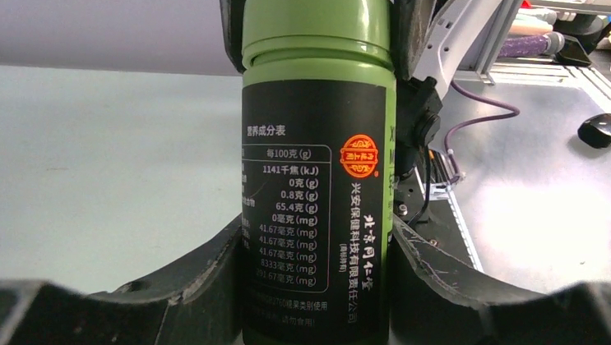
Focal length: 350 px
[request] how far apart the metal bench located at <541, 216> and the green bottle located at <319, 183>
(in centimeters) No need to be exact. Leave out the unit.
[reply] 49
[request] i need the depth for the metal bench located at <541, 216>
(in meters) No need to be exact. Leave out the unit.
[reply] 0.46
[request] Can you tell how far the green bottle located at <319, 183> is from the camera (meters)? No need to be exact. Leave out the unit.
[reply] 0.10
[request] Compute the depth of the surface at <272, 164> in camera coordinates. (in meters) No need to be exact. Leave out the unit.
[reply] 0.10
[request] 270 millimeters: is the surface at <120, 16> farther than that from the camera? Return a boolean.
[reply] True
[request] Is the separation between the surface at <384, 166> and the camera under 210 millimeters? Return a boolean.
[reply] True
